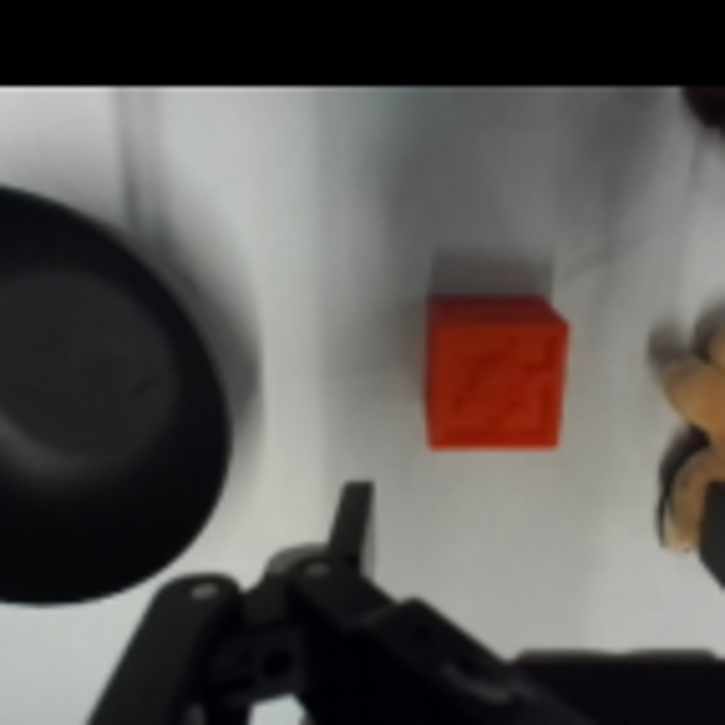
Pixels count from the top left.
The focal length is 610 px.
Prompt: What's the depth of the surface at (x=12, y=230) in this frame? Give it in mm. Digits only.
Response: 278

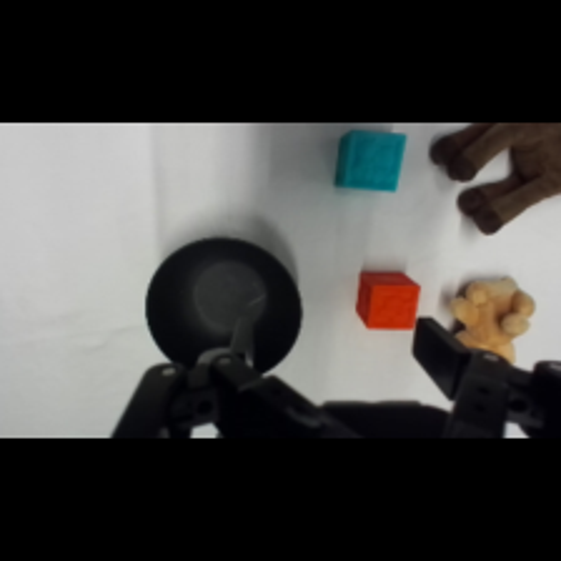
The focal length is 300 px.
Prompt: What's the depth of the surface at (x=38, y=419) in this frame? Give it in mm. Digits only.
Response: 451

